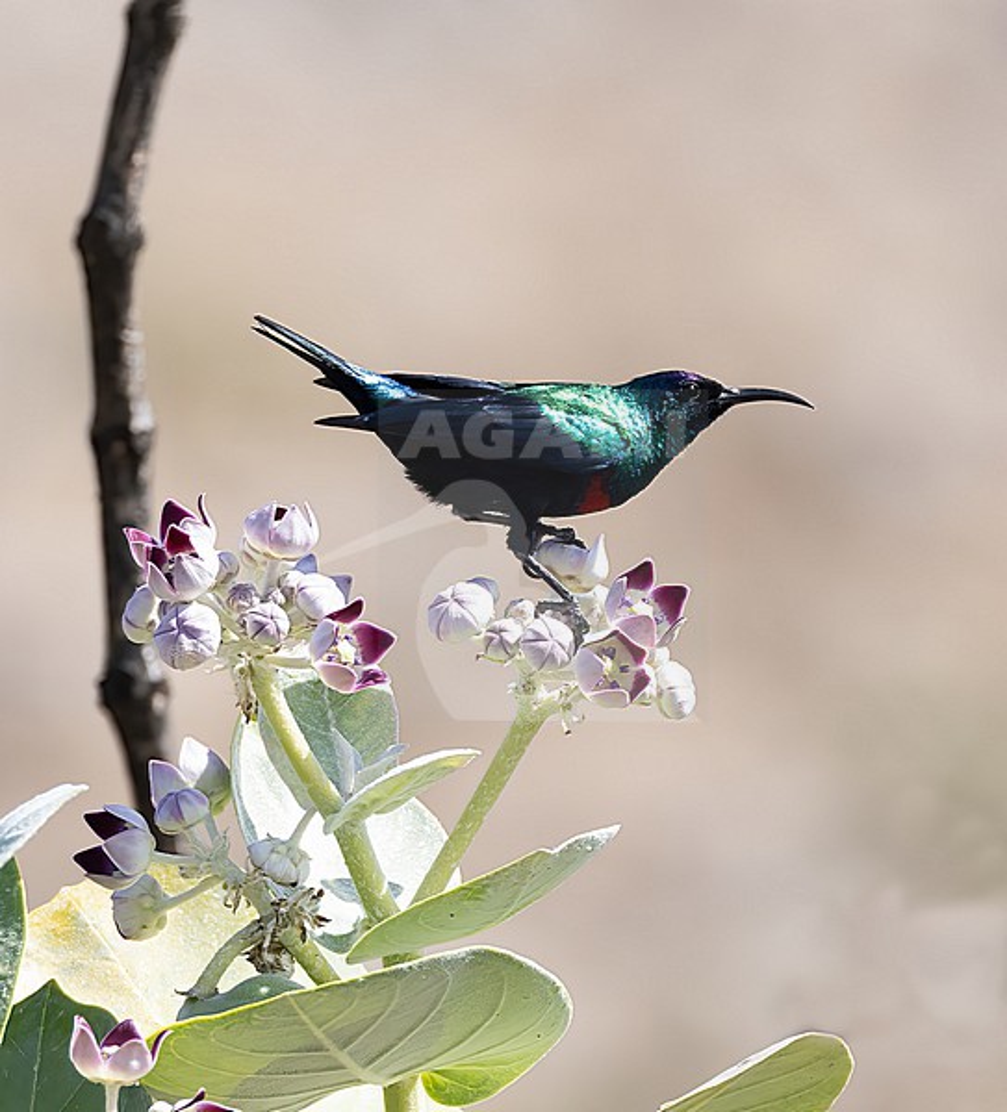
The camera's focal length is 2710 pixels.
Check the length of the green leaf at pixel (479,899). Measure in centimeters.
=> Taking its longest dimension, the green leaf at pixel (479,899) measures about 5.6 centimeters.
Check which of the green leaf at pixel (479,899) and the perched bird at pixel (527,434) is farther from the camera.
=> Between the green leaf at pixel (479,899) and the perched bird at pixel (527,434), the greater distance from the camera belongs to the perched bird.
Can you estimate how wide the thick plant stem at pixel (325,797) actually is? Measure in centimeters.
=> In reality, the thick plant stem at pixel (325,797) is 0.6 centimeters wide.
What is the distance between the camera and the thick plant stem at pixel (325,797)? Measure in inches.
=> In camera coordinates, the thick plant stem at pixel (325,797) has a depth of 21.9 inches.
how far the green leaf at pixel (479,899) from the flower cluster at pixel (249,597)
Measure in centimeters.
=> The distance separating the green leaf at pixel (479,899) and the flower cluster at pixel (249,597) is roughly 8.4 centimeters.
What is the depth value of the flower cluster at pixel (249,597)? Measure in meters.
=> From the lens, the flower cluster at pixel (249,597) is about 0.548 meters away.
